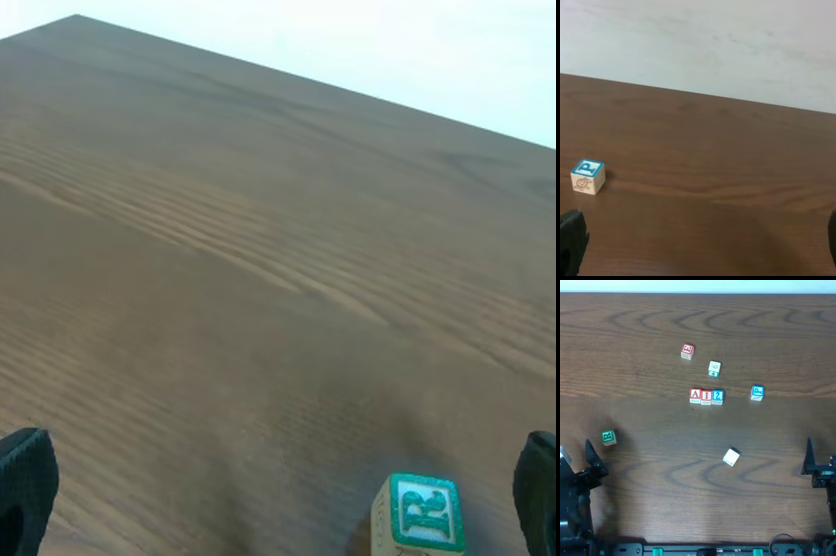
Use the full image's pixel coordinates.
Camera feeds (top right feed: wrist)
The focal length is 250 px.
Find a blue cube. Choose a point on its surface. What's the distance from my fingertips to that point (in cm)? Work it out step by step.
Where the fingertips would meet: pixel (703, 228), depth ≈ 9.5 cm
Blue cube: pixel (588, 175), depth ≈ 29.7 cm
Forward = object depth − fingertip depth = 29.7 − 9.5 = 20.2 cm
Right of the fingertips ≈ -13.8 cm
Down from the fingertips ≈ 1.2 cm
Total distance = √(forward² + right² + down²) = √(20.2² + (-13.8)² + 1.2²) = 24.5 cm
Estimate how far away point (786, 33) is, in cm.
57.2
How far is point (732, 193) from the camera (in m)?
0.355
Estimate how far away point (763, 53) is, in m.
0.594
